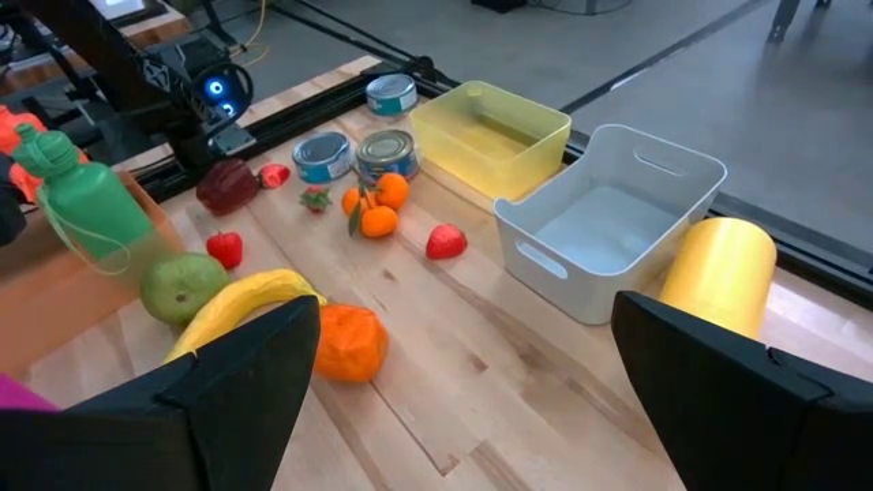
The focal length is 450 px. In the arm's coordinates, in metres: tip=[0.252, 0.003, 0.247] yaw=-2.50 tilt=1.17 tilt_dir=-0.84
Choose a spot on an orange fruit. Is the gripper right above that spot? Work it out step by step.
Orange fruit: at (392, 186)
Spot straight below the gripper: below the image
Offset right in the image ≈ -0.109 m
Offset up in the image ≈ 0.369 m
Image right, in the arm's axes = (cos(yaw), sin(yaw)) = (cos(-2.50), sin(-2.50)) = (-0.801, -0.598)
Image up, in the arm's axes = (-sin(yaw), cos(yaw)) = (0.598, -0.801)
Move = offset right * image right + offset up * image up = -0.109 * (-0.801, -0.598) + 0.369 * (0.598, -0.801) = (0.308, -0.230) m
New position = tip + move = (0.252, 0.003) + (0.308, -0.230) = (0.560, -0.227) m
Distance to move = sqrt(0.308^2 + (-0.230)^2) = 0.384 m
Lined up (within 0.02 m)? 0.384 >= 0.02, so no
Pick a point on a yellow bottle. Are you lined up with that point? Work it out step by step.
Yellow bottle: at (719, 277)
Spot straight below the gripper: below the image
Offset right in the image ≈ 0.168 m
Offset up in the image ≈ 0.159 m
Image right, in the arm's axes = (cos(yaw), sin(yaw)) = (cos(-2.50), sin(-2.50)) = (-0.801, -0.598)
Image up, in the arm's axes = (-sin(yaw), cos(yaw)) = (0.598, -0.801)
Move = offset right * image right + offset up * image up = 0.168 * (-0.801, -0.598) + 0.159 * (0.598, -0.801) = (-0.039, -0.228) m
New position = tip + move = (0.252, 0.003) + (-0.039, -0.228) = (0.213, -0.225) m
Distance to move = sqrt((-0.039)^2 + (-0.228)^2) = 0.231 m
Lined up (within 0.02 m)? 0.231 >= 0.02, so no
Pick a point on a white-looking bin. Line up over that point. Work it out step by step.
White-looking bin: at (592, 232)
Spot straight below the gripper: below the image
Offset right in the image ≈ 0.107 m
Offset up in the image ≈ 0.289 m
Image right, in the arm's axes = (cos(yaw), sin(yaw)) = (cos(-2.50), sin(-2.50)) = (-0.801, -0.598)
Image up, in the arm's axes = (-sin(yaw), cos(yaw)) = (0.598, -0.801)
Move = offset right * image right + offset up * image up = 0.107 * (-0.801, -0.598) + 0.289 * (0.598, -0.801) = (0.087, -0.295) m
New position = tip + move = (0.252, 0.003) + (0.087, -0.295) = (0.339, -0.292) m
Distance to move = sqrt(0.087^2 + (-0.295)^2) = 0.308 m
Lined up to begin with (within 0.02 m)? 0.308 >= 0.02, so no
